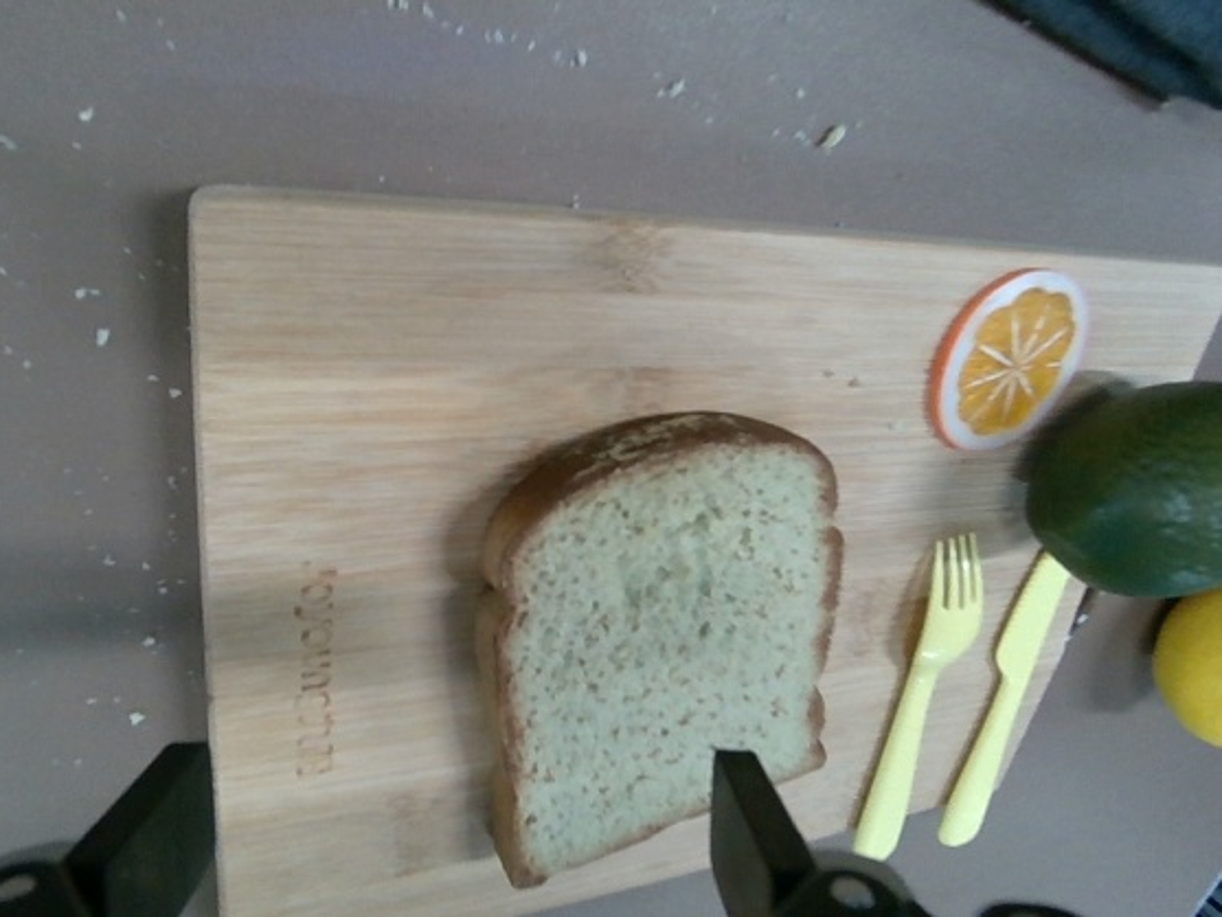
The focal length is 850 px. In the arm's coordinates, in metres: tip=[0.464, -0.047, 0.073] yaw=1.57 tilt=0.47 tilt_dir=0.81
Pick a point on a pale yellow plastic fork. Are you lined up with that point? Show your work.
Pale yellow plastic fork: pixel (955, 582)
Spot straight below the gripper: (393, 592)
Offset right in the image ≈ 0.189 m
Offset up in the image ≈ -0.036 m
Image right, in the arm's axes = (cos(yaw), sin(yaw)) = (cos(1.57), sin(1.57)) = (0.001, 1.000)
Image up, in the arm's axes = (-sin(yaw), cos(yaw)) = (-1.000, 0.001)
Move = offset right * image right + offset up * image up = 0.189 * (0.001, 1.000) + (-0.036) * (-1.000, 0.001) = (0.036, 0.189) m
Target = tip + move = (0.464, -0.047) + (0.036, 0.189) = (0.500, 0.142) m
Distance to move = sqrt(0.036^2 + 0.189^2) = 0.192 m
Lined up (within 0.02 m)? 0.192 >= 0.02, so no
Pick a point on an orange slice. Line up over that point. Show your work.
Orange slice: pixel (1010, 352)
Spot straight below the gripper: (393, 592)
Offset right in the image ≈ 0.190 m
Offset up in the image ≈ 0.044 m
Image right, in the arm's axes = (cos(yaw), sin(yaw)) = (cos(1.57), sin(1.57)) = (0.001, 1.000)
Image up, in the arm's axes = (-sin(yaw), cos(yaw)) = (-1.000, 0.001)
Move = offset right * image right + offset up * image up = 0.190 * (0.001, 1.000) + 0.044 * (-1.000, 0.001) = (-0.044, 0.190) m
Target = tip + move = (0.464, -0.047) + (-0.044, 0.190) = (0.420, 0.143) m
Distance to move = sqrt((-0.044)^2 + 0.190^2) = 0.195 m
Already lined up (within 0.02 m)? 0.195 >= 0.02, so no
